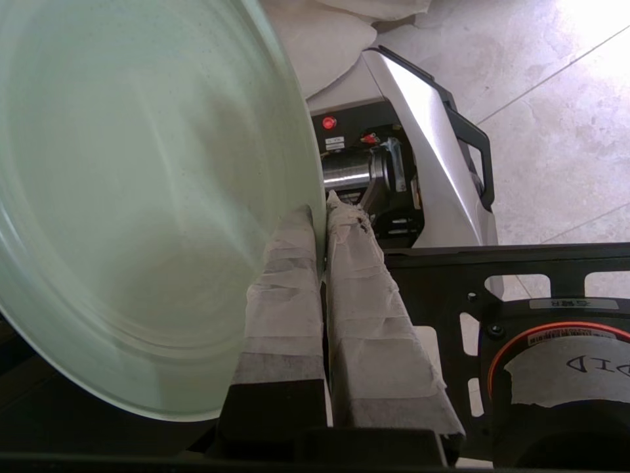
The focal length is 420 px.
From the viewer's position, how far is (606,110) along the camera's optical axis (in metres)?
0.943

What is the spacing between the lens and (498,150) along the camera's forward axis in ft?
3.428

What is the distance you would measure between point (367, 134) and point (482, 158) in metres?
0.233

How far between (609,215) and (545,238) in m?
0.141

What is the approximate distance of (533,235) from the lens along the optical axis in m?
1.090

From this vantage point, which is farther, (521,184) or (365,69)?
(521,184)

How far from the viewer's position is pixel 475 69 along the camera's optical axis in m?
0.995

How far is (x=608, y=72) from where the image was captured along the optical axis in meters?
0.917

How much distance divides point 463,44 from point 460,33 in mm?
25

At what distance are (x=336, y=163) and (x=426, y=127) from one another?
0.682ft

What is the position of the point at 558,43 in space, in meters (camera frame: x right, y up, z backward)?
(0.512, 0.407, -0.924)

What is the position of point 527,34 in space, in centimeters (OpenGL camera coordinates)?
(45.5, 43.3, -93.4)

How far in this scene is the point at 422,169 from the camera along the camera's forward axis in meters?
0.866

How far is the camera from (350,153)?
94.4cm

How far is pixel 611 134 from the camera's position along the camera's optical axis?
95.7 cm
